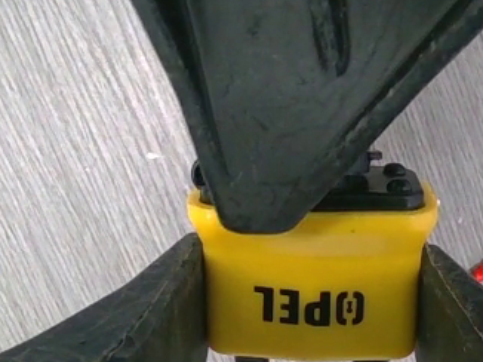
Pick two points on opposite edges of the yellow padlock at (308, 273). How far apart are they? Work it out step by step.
True span ≈ 4.2 cm
Edges: (206, 281), (419, 266)
Apparent span = sqrt((419 - 206)^2 + (281 - 266)^2) = 214 px
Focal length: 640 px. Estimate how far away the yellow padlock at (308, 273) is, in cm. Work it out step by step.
Distance = focal length * true span / apparent span = 640 * 4.2 / 214 = 12.6 cm
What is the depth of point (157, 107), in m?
0.244
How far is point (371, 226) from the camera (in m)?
0.122
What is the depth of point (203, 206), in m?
0.122
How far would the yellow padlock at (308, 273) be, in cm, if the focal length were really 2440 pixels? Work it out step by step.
Distance = focal length * true span / apparent span = 2440 * 4.2 / 214 = 47.9 cm
